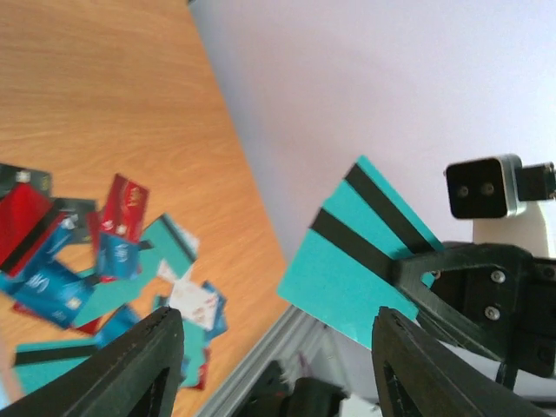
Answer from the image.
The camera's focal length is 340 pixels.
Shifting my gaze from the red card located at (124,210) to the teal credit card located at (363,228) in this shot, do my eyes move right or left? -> Right
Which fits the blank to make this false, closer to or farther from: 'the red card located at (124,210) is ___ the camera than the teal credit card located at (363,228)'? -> Closer to
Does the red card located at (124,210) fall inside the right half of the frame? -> No
